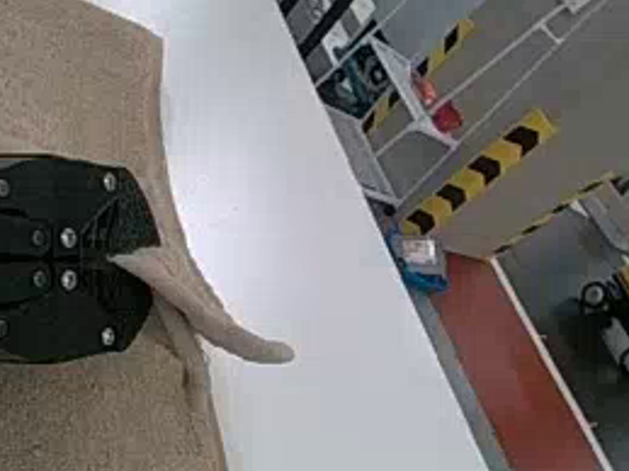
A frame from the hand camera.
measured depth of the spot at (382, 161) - 2.64 meters
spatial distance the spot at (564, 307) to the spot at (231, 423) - 3.68 meters
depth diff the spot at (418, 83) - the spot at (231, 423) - 1.98 meters
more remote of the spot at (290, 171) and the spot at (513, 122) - the spot at (513, 122)
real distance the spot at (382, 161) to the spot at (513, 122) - 0.67 meters
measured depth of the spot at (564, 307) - 3.51 meters
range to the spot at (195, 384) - 0.26 meters
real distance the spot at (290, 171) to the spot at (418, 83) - 1.93 meters
